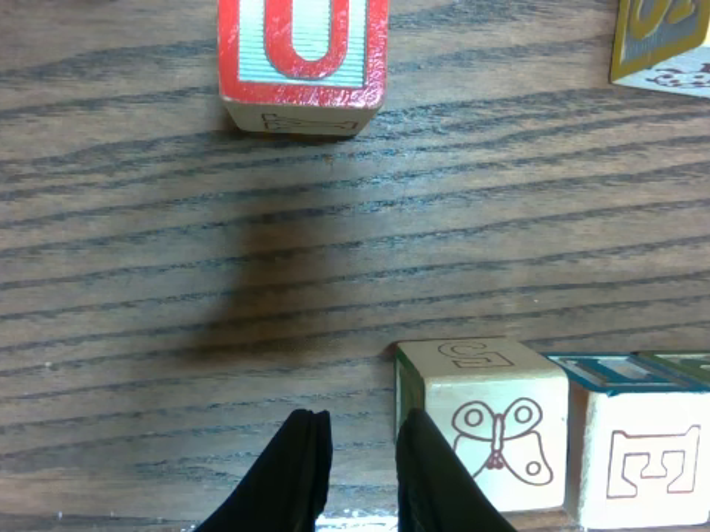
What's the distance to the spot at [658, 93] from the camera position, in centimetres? approximately 12.5 centimetres
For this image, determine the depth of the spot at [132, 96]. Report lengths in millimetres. approximately 111 millimetres
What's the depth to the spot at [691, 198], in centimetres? approximately 12.9 centimetres
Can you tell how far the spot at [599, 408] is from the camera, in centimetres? approximately 10.0 centimetres
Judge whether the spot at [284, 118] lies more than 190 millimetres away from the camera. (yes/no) no
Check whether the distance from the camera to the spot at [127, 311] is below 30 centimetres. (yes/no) yes
